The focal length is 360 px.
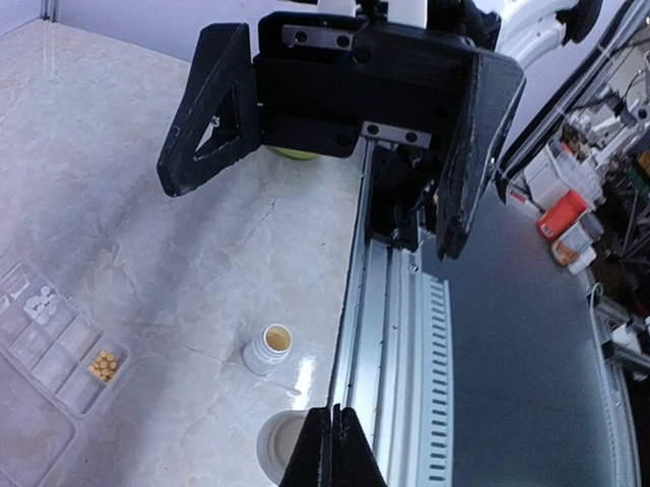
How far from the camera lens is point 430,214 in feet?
1.625

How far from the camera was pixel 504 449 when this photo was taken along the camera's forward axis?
0.301m

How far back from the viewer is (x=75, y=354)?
8.40 inches

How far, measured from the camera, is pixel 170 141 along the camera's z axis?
109 mm

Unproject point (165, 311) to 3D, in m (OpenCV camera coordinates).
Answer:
(-0.130, 0.055, 0.267)

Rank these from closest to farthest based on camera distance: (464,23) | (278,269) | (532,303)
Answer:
(464,23), (278,269), (532,303)

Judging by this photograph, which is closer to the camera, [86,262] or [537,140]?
[86,262]

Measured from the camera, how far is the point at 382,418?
0.926 ft

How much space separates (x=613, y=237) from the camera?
259.4cm

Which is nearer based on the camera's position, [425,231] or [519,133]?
[425,231]

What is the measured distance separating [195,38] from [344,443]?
2.260 ft

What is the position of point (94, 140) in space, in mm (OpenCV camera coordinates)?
(-263, -118, 338)

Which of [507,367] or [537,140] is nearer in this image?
[507,367]

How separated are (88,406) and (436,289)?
0.368 metres

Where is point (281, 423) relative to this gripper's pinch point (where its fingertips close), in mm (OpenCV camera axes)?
(-14, 2, 3)

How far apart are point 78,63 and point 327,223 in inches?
17.97

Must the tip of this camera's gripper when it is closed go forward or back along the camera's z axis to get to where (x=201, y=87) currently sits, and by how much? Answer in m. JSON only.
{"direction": "forward", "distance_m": 0.020}

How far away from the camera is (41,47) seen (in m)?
0.398

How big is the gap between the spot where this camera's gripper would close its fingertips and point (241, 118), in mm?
124

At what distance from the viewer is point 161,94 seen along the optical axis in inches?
17.02

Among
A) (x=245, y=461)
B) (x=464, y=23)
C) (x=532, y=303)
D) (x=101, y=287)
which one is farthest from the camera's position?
(x=532, y=303)

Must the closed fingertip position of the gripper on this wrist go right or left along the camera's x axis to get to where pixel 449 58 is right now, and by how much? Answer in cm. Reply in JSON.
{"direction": "right", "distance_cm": 4.7}

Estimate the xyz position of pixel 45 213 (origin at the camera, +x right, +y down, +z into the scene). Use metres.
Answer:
(-0.263, -0.029, 0.264)

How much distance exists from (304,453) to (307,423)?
0.012 m

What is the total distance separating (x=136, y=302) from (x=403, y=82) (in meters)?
0.251

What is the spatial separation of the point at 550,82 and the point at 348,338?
22.32 inches

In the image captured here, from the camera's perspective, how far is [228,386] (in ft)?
0.831
